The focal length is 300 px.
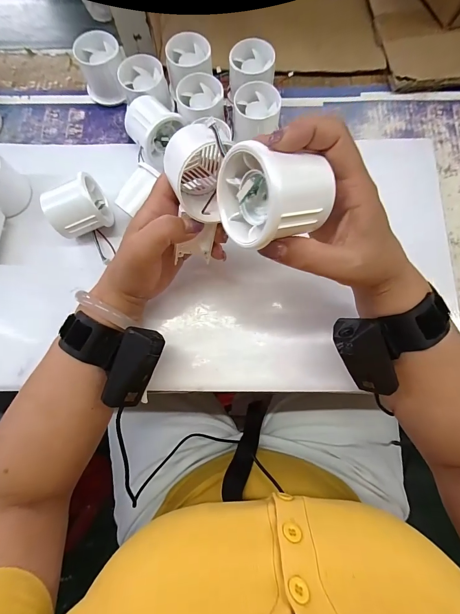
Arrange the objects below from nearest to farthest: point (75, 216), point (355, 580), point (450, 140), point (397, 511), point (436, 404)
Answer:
point (355, 580) < point (436, 404) < point (75, 216) < point (450, 140) < point (397, 511)

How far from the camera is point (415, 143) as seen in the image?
36.1 centimetres

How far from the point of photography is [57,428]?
25.3cm

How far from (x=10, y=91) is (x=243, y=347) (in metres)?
0.450

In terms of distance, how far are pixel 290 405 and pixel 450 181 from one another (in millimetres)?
363

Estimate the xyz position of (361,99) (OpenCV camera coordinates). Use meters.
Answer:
(0.165, -0.261, 0.382)

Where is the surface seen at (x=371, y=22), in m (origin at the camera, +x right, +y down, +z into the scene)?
(0.187, -0.375, 0.401)

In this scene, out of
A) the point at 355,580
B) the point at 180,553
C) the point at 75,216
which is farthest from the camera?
the point at 75,216

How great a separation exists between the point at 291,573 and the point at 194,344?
197 millimetres

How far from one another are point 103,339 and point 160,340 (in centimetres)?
5.2

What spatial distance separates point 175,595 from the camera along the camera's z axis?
18.4 centimetres

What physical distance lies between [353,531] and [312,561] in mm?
36

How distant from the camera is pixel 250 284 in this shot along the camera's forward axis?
0.354 meters

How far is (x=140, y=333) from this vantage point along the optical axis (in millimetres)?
256

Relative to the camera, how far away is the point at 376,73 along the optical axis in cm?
38.1

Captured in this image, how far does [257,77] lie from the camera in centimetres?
34.3

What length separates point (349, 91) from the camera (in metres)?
0.384

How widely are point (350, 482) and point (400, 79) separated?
0.503m

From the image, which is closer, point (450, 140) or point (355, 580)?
point (355, 580)

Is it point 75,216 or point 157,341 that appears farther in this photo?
point 75,216

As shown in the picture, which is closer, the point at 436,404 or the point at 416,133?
the point at 436,404

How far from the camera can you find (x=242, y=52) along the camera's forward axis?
0.354m

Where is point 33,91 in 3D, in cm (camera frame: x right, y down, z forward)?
(-25.9, -28.5, 40.1)
